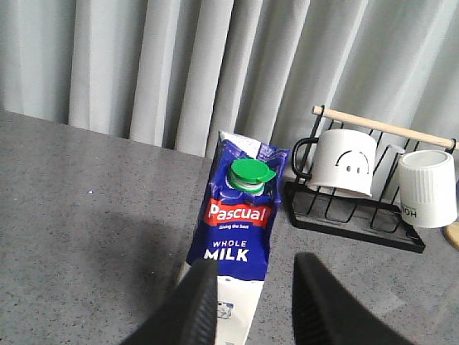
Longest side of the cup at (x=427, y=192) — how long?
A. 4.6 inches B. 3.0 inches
A
